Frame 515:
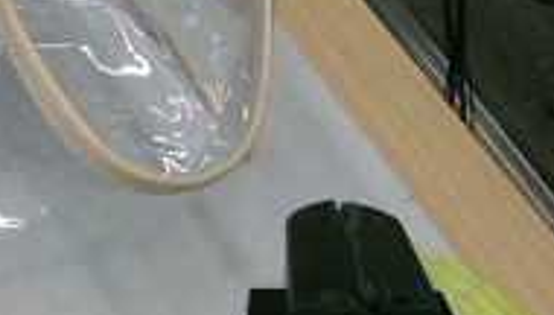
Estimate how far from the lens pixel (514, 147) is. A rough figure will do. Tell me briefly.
It's about 1.32 metres away.

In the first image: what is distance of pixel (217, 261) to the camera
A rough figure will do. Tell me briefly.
Maybe 0.38 metres.

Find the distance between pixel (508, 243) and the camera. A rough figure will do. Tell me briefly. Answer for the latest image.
0.46 metres, roughly.

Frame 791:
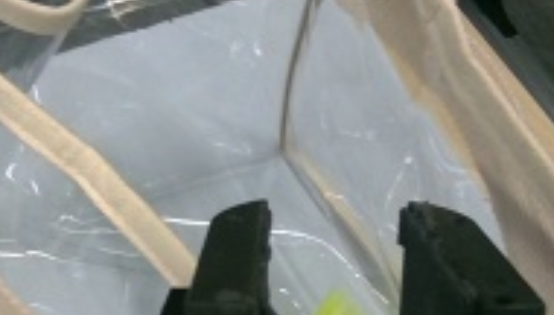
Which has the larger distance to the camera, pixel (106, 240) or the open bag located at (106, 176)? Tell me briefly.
Pixel (106, 240) is more distant.

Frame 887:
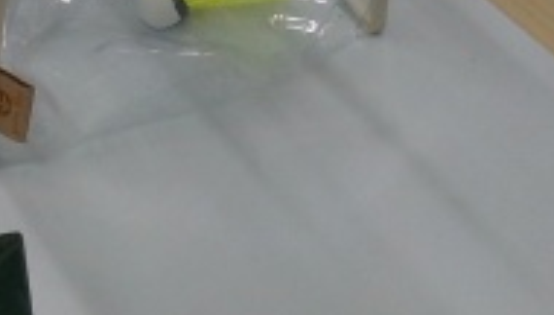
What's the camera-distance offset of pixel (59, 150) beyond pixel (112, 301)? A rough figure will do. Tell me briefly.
Estimated 0.04 metres.

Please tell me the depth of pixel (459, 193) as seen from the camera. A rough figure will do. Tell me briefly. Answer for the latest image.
Approximately 0.32 metres.

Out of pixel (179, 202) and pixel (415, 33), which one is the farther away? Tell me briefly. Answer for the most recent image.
Pixel (415, 33), by depth.

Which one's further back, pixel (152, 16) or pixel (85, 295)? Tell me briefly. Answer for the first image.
Pixel (152, 16) is the more distant one.

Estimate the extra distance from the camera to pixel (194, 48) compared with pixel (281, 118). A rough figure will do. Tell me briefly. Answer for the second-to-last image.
Depth difference is 0.06 metres.

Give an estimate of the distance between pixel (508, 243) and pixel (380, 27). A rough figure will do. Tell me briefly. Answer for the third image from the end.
Looks like 0.20 metres.

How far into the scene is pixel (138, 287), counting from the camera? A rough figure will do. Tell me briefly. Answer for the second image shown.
Roughly 0.33 metres.

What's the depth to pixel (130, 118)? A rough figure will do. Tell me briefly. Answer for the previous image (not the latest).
0.38 metres or so.

